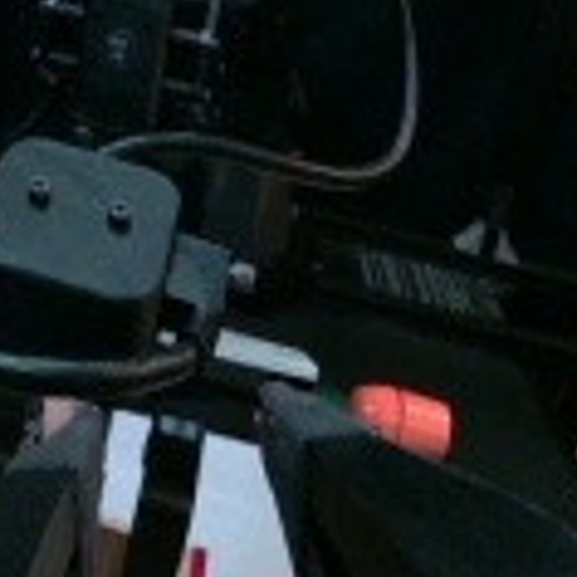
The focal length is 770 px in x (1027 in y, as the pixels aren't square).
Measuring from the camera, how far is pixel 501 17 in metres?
0.93

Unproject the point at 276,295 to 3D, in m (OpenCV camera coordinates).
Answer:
(-0.014, 0.005, 0.755)

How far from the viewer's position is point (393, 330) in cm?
77.8

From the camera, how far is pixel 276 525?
1.642 ft

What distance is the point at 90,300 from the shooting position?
0.18m

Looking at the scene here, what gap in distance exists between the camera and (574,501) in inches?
24.82

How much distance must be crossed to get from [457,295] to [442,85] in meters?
0.19

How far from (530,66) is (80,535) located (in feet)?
2.96

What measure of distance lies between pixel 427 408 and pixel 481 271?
0.40 meters

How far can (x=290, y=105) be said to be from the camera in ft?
2.41

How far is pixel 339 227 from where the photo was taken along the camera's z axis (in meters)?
0.95

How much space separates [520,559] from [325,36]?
883mm

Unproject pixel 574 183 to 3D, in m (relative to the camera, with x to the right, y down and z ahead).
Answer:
(0.340, -0.095, 0.983)

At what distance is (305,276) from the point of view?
0.78m

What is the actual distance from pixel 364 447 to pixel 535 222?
0.93 metres

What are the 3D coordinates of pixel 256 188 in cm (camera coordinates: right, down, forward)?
(-3.2, -7.1, 73.4)

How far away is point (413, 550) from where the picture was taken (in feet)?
0.29

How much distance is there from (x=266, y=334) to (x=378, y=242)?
0.29 metres
